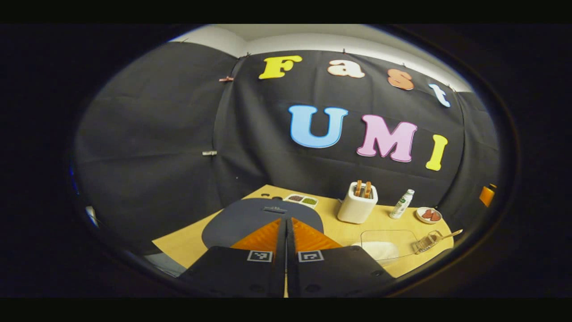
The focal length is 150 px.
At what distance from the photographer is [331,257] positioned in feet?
0.199

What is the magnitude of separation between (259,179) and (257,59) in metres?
1.051

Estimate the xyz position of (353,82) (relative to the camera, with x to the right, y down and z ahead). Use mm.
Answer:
(402, -538, 653)

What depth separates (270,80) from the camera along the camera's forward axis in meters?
0.807

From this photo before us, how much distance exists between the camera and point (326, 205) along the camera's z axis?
682 mm

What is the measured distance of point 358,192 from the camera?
52.9 cm

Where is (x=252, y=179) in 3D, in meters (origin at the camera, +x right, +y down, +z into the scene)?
(-0.257, 0.142, 1.055)

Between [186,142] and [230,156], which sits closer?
[186,142]

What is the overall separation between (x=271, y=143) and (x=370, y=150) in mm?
612

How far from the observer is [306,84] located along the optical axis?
0.743 meters

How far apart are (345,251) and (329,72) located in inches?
37.36

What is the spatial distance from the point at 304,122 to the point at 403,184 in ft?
2.508

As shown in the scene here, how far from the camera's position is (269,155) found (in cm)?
91.0

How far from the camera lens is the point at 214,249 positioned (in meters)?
0.064

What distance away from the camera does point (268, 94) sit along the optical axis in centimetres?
83.2

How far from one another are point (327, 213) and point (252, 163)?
2.161 feet

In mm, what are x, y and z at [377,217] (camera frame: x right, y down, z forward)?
(448, 303, 546)

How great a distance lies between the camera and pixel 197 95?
751mm

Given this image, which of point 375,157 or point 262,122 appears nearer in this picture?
point 375,157

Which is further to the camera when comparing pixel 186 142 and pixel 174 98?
pixel 186 142

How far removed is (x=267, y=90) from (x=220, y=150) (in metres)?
0.620
